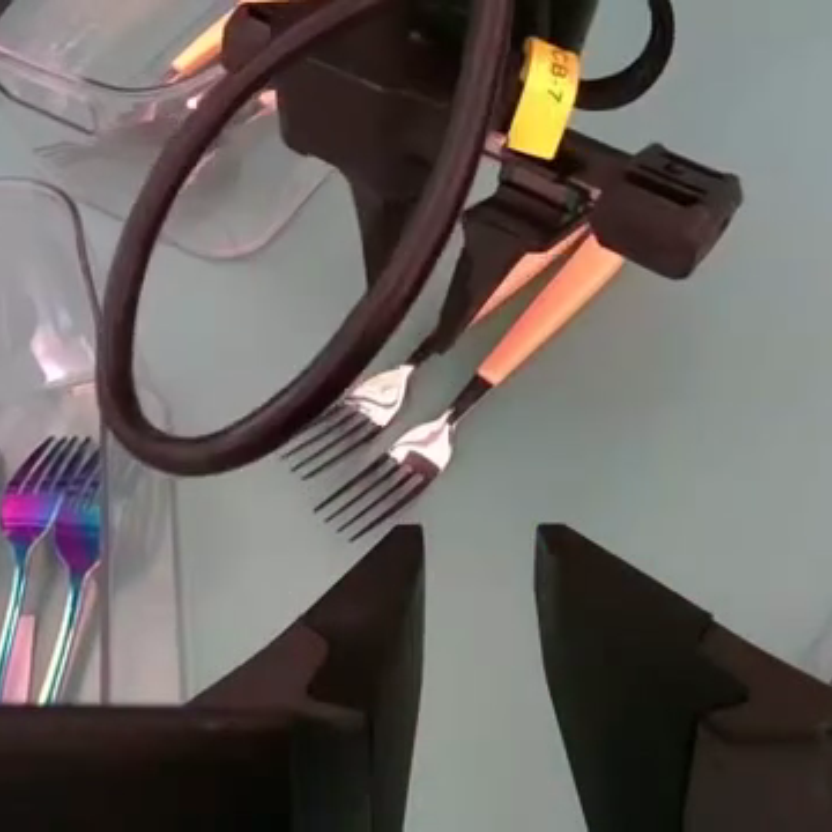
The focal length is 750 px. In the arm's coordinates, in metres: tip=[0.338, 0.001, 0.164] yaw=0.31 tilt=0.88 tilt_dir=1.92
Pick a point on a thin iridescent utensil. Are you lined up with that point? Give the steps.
Thin iridescent utensil: at (79, 518)
Going straight down, the gripper lands at: (462, 731)
Error right in the image ≈ -0.147 m
Error up in the image ≈ 0.078 m
Image right, in the arm's axes = (cos(yaw), sin(yaw)) = (cos(0.31), sin(0.31)) = (0.952, 0.305)
Image up, in the arm's axes = (-sin(yaw), cos(yaw)) = (-0.305, 0.952)
Move = error right · image right + error up · image up = -0.147 · (0.952, 0.305) + 0.078 · (-0.305, 0.952) = (-0.164, 0.029) m
New position = tip + move = (0.338, 0.001) + (-0.164, 0.029) = (0.174, 0.030) m
Length of the move = √((-0.164)² + 0.029²) = 0.167 m
Lined up (within 0.02 m)? 0.167 ≥ 0.02, so no
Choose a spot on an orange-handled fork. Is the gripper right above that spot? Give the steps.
Orange-handled fork: at (407, 470)
Going straight down, the gripper lands at: (462, 731)
Error right in the image ≈ -0.018 m
Error up in the image ≈ 0.098 m
Image right, in the arm's axes = (cos(yaw), sin(yaw)) = (cos(0.31), sin(0.31)) = (0.952, 0.305)
Image up, in the arm's axes = (-sin(yaw), cos(yaw)) = (-0.305, 0.952)
Move = error right · image right + error up · image up = -0.018 · (0.952, 0.305) + 0.098 · (-0.305, 0.952) = (-0.047, 0.088) m
New position = tip + move = (0.338, 0.001) + (-0.047, 0.088) = (0.291, 0.089) m
Length of the move = √((-0.047)² + 0.088²) = 0.100 m
Lined up (within 0.02 m)? 0.100 ≥ 0.02, so no
